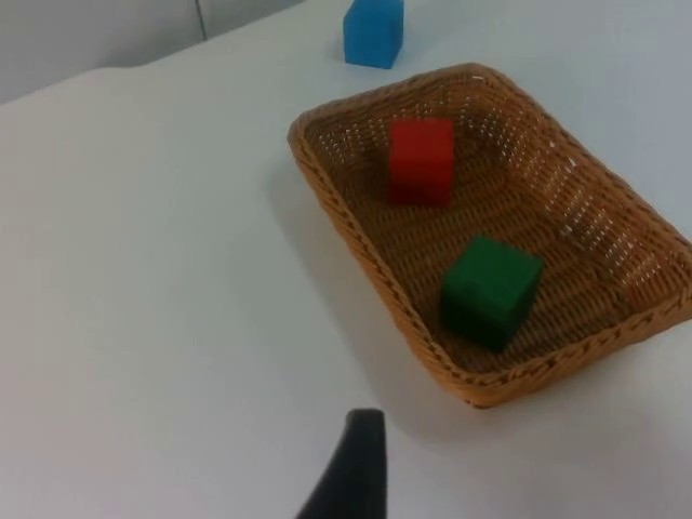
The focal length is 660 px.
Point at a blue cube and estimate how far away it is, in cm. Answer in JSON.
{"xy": [375, 30], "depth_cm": 66.0}
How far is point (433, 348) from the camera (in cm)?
39.4
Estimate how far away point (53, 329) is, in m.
0.494
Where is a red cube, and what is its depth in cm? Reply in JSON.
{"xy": [420, 161], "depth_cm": 51.0}
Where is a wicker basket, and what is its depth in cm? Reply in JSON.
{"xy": [357, 233], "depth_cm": 45.9}
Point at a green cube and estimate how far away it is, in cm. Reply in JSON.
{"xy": [490, 290], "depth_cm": 42.1}
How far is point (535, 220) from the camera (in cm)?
53.3
